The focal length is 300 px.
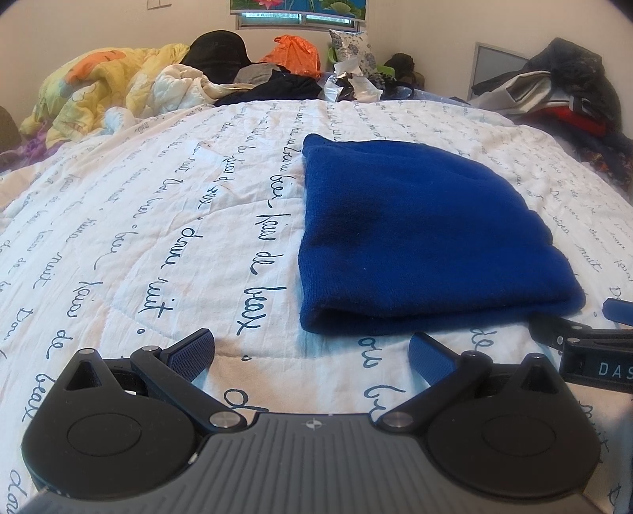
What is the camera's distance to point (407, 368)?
0.141 m

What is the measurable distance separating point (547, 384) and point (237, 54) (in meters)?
1.165

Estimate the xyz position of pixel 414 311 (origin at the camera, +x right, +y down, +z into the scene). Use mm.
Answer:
(54, 23, 152)

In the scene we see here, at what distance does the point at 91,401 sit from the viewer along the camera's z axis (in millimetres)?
56

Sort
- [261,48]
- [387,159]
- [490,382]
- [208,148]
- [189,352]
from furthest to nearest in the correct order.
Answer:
[261,48] → [208,148] → [387,159] → [189,352] → [490,382]

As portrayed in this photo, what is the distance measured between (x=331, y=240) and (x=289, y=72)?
1330 mm

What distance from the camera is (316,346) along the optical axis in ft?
0.499

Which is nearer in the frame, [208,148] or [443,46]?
[208,148]

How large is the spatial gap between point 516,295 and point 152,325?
8.74 inches

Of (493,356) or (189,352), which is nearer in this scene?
(189,352)

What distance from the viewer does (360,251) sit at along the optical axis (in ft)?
0.580

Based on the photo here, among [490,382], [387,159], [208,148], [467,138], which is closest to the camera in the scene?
[490,382]

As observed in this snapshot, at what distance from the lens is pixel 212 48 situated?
75.3 cm

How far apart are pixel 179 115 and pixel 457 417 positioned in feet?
2.343

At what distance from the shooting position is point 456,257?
0.174 metres

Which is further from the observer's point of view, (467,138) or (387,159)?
(467,138)

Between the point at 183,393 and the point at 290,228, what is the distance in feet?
0.558

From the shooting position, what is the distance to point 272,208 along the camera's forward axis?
251 millimetres

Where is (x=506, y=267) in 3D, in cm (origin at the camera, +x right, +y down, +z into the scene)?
(12.7, -0.1, 16.6)

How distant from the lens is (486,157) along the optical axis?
1.329ft

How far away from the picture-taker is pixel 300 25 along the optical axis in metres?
1.819

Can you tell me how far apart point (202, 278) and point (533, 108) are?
1876 millimetres

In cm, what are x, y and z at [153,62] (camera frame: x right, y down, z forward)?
(-49.3, -63.3, 64.9)
